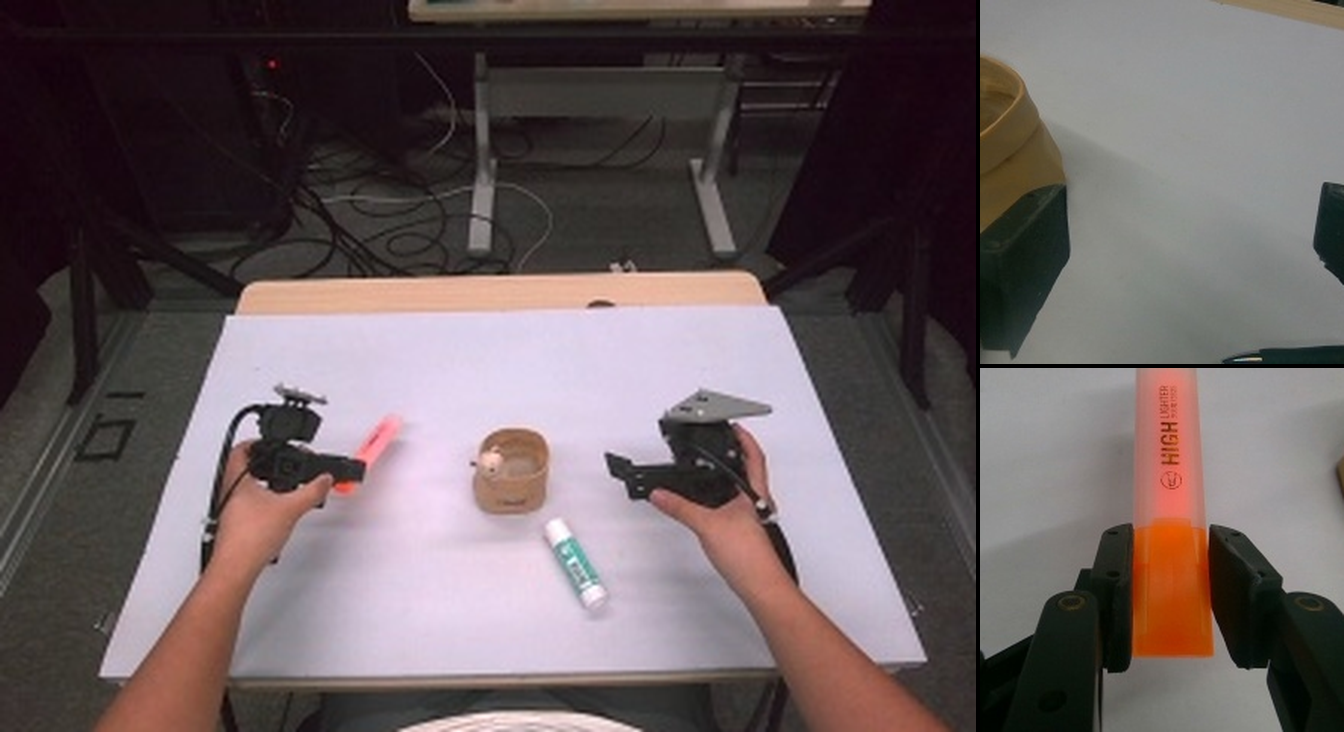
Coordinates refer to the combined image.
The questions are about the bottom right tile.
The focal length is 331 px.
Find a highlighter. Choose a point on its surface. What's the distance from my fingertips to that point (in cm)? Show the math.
Where the fingertips would meet: pixel (1177, 555), depth ~ 11.2 cm
Highlighter: pixel (1172, 505), depth ~ 9.8 cm
Ahead = object depth - fingertip depth = 9.8 - 11.2 = -1.4 cm
Right of the fingertips ~ -0.3 cm
Down from the fingertips ~ -1.5 cm
Total distance = sqrt(ahead**2 + right**2 + down**2) = sqrt((-1.4)**2 + (-0.3)**2 + (-1.5)**2) = 2.1 cm
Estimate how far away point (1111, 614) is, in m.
0.078
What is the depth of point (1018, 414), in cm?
15.3
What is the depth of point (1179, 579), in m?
0.093
